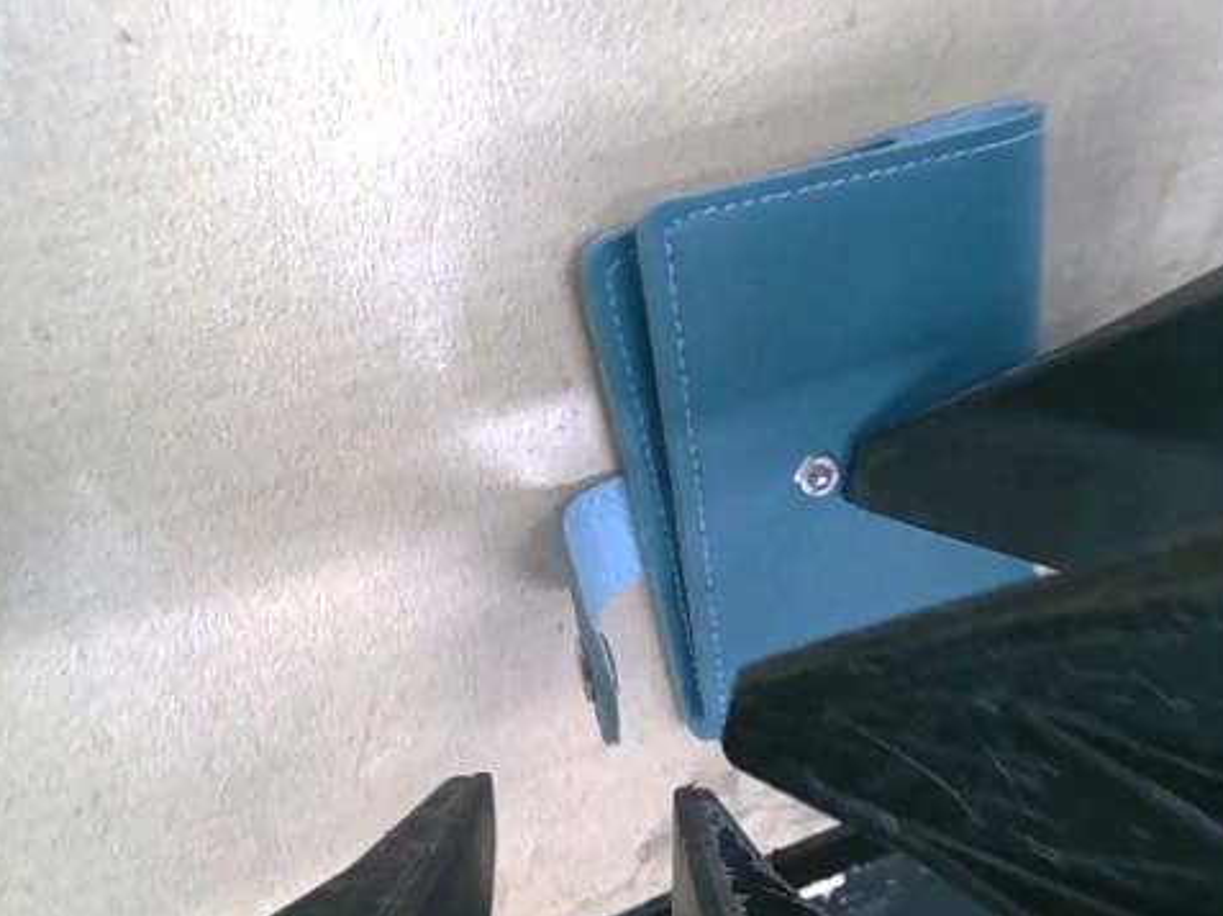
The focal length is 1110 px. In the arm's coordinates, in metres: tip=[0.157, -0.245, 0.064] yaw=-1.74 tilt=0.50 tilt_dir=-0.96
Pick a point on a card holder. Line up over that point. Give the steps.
Card holder: pixel (808, 298)
Spot straight below the gripper: (471, 609)
Error right in the image ≈ 0.054 m
Error up in the image ≈ 0.054 m
Image right, in the arm's axes = (cos(yaw), sin(yaw)) = (cos(-1.74), sin(-1.74)) = (-0.168, -0.986)
Image up, in the arm's axes = (-sin(yaw), cos(yaw)) = (0.986, -0.168)
Move = error right * image right + error up * image up = 0.054 * (-0.168, -0.986) + 0.054 * (0.986, -0.168) = (0.044, -0.062) m
New position = tip + move = (0.157, -0.245) + (0.044, -0.062) = (0.201, -0.307) m
Length of the move = sqrt(0.044^2 + (-0.062)^2) = 0.076 m
Lined up to begin with (within 0.02 m)? 0.076 >= 0.02, so no
